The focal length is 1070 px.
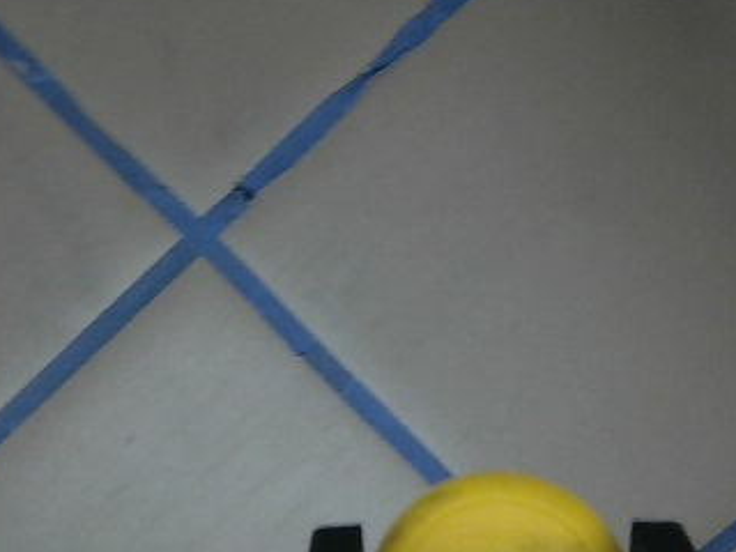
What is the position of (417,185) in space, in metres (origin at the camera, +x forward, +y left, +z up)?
(0.390, -0.018, 0.033)

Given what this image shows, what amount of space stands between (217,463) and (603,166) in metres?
0.18

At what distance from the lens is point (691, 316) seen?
0.41 metres

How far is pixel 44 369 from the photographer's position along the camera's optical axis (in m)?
0.40

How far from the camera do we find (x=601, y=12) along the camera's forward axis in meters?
0.37

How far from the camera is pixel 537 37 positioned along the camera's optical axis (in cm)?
37.5

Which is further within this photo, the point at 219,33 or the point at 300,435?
the point at 300,435

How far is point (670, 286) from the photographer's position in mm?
405

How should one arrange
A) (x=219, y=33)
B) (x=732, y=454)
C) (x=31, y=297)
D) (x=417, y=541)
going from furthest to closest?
(x=732, y=454) > (x=31, y=297) > (x=219, y=33) > (x=417, y=541)

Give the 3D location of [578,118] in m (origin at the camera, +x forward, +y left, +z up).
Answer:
(0.385, -0.077, 0.057)

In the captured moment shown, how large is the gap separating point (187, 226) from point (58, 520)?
0.420ft

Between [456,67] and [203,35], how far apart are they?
3.53 inches

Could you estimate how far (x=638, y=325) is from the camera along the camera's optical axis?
410 mm

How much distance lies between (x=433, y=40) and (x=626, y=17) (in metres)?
0.07

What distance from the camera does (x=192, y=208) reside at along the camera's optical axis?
38.8 centimetres

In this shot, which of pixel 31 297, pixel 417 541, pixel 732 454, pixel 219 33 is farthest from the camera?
pixel 732 454

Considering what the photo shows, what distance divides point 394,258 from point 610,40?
0.11 meters

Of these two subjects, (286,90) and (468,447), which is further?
(468,447)

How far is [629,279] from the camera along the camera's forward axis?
1.325 ft

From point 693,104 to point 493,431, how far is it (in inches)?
5.75

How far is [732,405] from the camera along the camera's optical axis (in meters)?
0.42

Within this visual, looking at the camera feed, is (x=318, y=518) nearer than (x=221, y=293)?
No

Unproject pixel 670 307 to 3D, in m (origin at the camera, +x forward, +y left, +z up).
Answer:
(0.408, -0.116, -0.012)
